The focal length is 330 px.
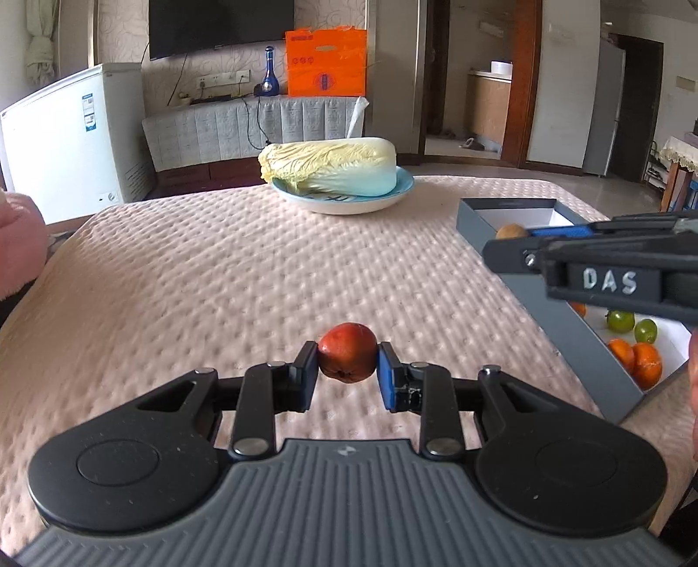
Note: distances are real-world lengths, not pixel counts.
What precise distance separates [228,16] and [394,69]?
1.118m

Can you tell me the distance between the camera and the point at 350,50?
136.7cm

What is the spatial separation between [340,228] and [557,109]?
9.464 feet

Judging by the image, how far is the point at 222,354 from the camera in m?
0.226

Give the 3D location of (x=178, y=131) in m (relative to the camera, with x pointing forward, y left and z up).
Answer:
(1.471, 0.918, 0.771)

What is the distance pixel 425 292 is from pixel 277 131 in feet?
5.149

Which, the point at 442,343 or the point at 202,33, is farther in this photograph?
the point at 202,33

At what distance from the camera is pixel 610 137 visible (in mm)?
2372

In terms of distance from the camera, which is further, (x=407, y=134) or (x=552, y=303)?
(x=407, y=134)

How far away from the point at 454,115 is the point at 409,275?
3.618 metres

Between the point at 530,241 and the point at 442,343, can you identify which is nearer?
the point at 530,241

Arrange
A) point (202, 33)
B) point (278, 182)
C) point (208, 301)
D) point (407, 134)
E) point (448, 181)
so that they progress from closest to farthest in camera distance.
point (208, 301) < point (278, 182) < point (448, 181) < point (202, 33) < point (407, 134)

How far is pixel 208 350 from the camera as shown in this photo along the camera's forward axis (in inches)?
9.00

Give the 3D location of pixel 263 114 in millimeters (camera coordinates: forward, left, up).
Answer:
(1515, 439, 827)

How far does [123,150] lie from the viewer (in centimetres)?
134.7

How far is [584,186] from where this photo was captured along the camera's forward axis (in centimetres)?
232.6

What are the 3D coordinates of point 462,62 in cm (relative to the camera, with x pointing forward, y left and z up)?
(288.3, -126.0, 232.5)

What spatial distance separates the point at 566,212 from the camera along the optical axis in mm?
380

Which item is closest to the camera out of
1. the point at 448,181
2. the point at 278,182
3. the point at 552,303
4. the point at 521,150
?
the point at 552,303

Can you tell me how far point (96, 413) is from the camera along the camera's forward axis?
0.165 m

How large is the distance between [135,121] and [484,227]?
77.61 inches

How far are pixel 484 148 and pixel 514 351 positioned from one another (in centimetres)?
334.5

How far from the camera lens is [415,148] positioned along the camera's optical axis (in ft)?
7.174
